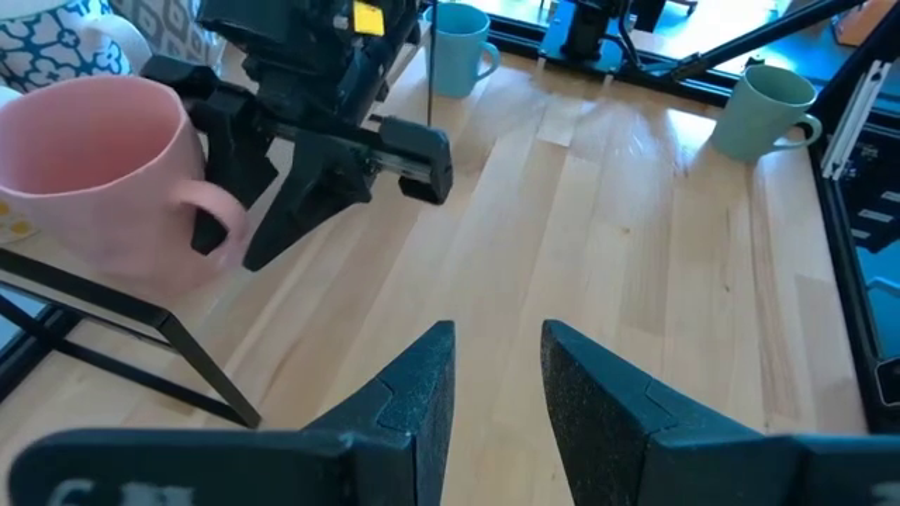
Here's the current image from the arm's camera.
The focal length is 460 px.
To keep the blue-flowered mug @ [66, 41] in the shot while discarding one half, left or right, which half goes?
right
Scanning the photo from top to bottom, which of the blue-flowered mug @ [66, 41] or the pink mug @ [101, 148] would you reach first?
the blue-flowered mug
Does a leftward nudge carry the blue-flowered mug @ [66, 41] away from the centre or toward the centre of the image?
away from the centre
